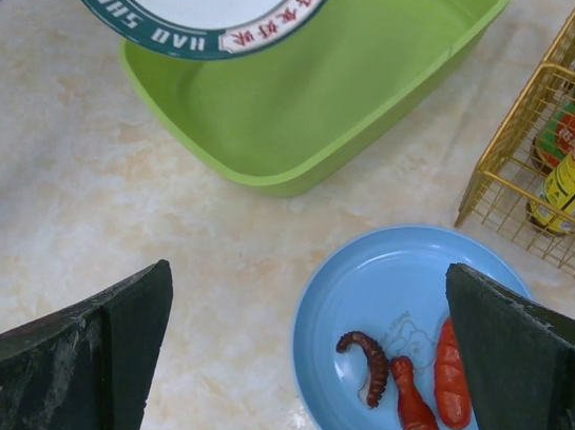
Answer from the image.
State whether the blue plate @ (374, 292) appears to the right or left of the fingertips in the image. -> right
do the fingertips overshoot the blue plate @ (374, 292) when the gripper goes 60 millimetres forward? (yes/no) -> No.
